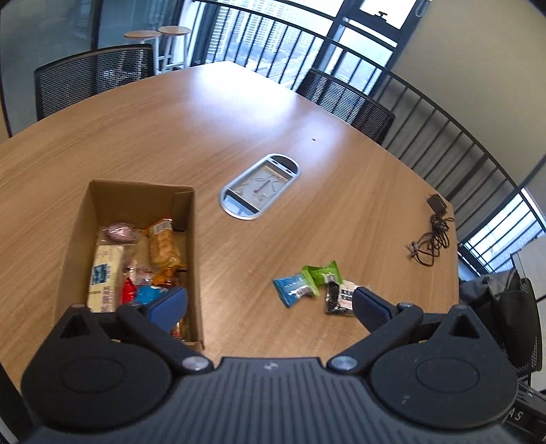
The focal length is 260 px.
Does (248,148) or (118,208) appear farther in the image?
(248,148)

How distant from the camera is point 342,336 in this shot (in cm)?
37.7

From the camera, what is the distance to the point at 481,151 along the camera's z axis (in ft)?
3.925

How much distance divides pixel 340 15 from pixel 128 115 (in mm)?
1709

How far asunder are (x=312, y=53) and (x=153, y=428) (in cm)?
202.4

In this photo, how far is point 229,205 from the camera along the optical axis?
464mm

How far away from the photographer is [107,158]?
1.410ft

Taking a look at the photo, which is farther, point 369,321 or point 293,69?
point 293,69

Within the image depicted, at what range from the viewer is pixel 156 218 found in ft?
1.159

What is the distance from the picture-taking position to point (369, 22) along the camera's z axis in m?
1.271

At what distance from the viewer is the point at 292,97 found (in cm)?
89.3

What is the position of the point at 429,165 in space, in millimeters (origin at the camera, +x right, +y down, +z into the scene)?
(1106, -443, 1480)

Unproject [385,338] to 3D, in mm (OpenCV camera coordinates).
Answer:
(37, 35, 71)

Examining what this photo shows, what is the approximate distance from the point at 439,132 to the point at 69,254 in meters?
1.849

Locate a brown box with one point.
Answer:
[191, 239]

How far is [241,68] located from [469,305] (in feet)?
4.076

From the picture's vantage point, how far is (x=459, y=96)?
1150mm

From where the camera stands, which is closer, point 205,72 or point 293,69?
point 205,72
